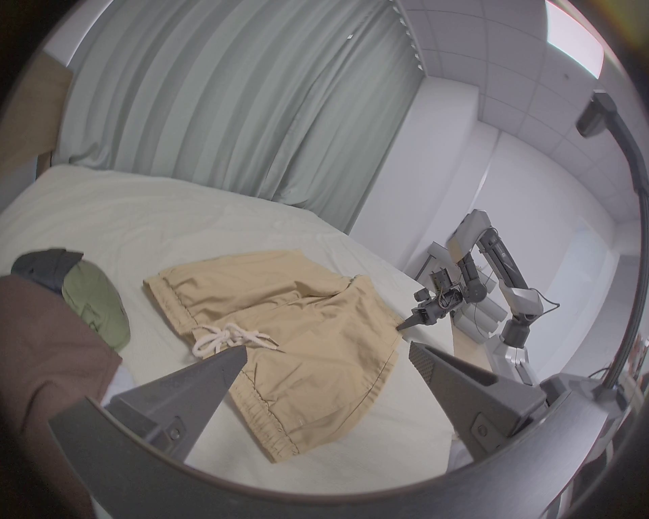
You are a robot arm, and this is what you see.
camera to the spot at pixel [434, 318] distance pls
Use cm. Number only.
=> 40.6
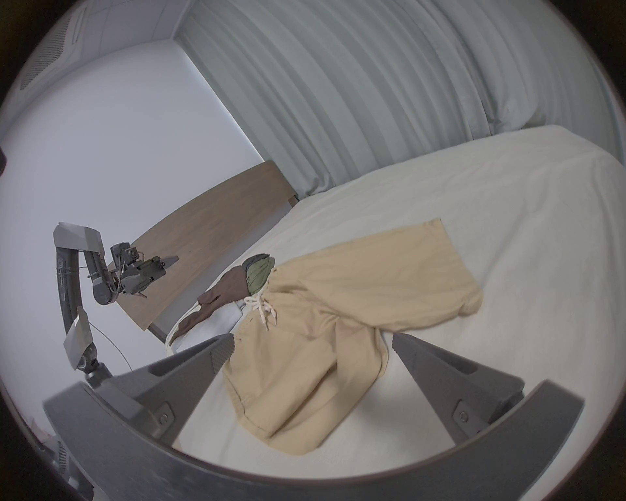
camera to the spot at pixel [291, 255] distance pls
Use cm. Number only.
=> 60.2
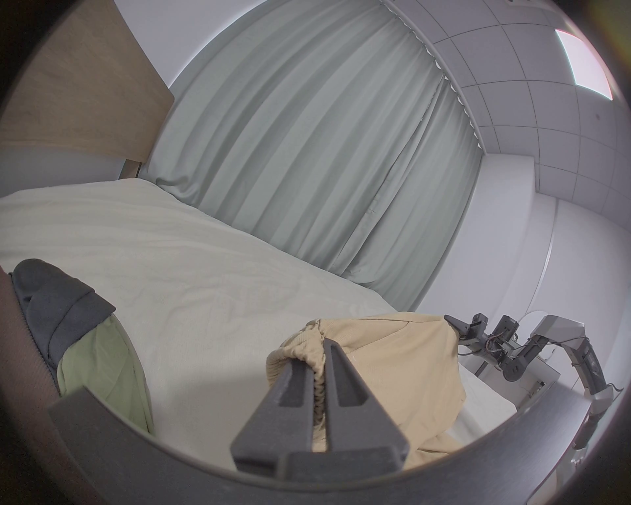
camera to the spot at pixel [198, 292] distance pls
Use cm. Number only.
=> 28.0
